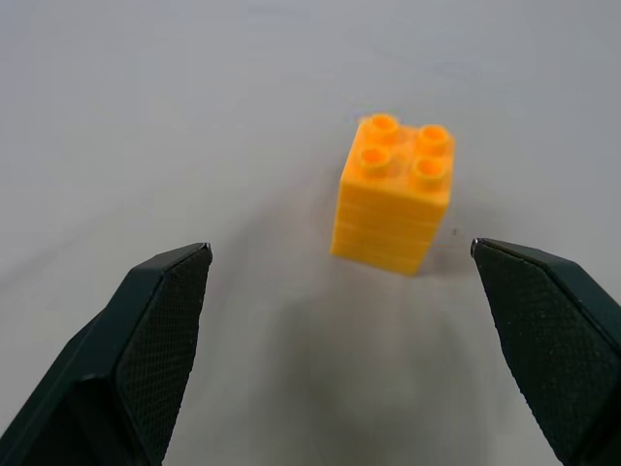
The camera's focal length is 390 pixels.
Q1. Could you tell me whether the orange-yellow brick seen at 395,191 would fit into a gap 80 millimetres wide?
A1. Yes.

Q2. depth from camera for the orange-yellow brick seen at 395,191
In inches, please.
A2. 4.5 inches.

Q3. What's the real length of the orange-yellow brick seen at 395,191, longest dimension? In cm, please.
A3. 5.1 centimetres.

